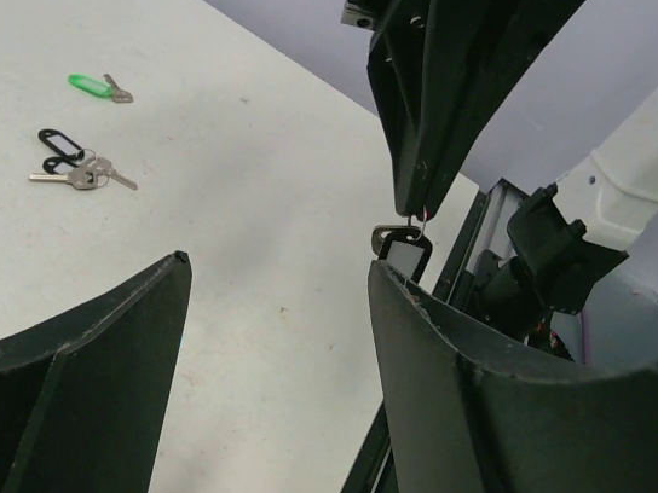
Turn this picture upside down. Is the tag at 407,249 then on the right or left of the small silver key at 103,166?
left

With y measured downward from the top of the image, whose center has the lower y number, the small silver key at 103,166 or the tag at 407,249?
the small silver key

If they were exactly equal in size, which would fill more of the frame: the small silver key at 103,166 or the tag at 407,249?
the tag

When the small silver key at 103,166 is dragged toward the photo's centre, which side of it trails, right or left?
left

